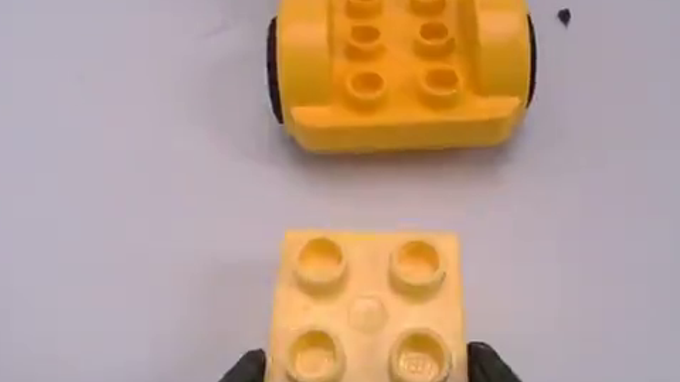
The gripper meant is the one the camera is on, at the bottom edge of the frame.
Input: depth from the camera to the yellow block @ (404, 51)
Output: 13.2cm
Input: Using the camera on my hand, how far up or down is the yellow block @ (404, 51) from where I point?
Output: 4.2cm up
